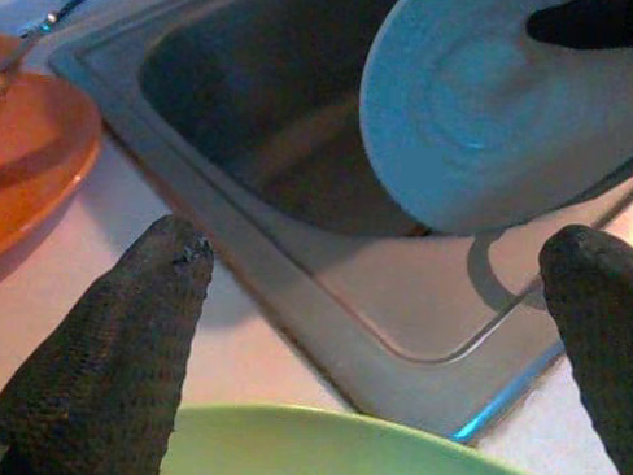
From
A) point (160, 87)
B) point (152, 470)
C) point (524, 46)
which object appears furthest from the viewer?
point (160, 87)

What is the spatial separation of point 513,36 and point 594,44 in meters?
0.04

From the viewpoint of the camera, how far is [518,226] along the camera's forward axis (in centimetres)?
21.9

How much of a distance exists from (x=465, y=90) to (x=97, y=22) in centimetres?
30.8

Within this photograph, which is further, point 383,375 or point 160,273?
point 383,375

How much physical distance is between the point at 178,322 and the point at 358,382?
0.367 ft

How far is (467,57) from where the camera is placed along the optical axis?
287 millimetres

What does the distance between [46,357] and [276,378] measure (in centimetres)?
13.3

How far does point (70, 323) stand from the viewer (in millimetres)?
70

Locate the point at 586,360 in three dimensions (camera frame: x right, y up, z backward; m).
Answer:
(0.043, -0.020, -0.084)

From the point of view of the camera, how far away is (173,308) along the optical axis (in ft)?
0.27

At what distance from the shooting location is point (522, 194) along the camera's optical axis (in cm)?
28.2

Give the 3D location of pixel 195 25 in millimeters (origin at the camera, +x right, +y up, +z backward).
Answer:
(-99, 174, -425)

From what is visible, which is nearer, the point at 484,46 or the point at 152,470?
the point at 152,470

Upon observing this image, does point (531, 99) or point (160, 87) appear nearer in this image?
point (531, 99)

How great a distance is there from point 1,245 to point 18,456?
0.764ft

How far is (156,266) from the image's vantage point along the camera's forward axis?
82mm

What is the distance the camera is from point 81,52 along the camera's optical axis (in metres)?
0.39

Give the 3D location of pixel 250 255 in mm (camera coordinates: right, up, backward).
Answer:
(-29, -8, -233)

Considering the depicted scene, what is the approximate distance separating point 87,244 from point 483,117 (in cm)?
22.2

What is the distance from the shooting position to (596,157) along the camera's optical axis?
263 mm

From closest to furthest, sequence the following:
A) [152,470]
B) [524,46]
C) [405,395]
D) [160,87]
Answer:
[152,470], [405,395], [524,46], [160,87]

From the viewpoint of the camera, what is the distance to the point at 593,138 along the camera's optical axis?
0.876ft
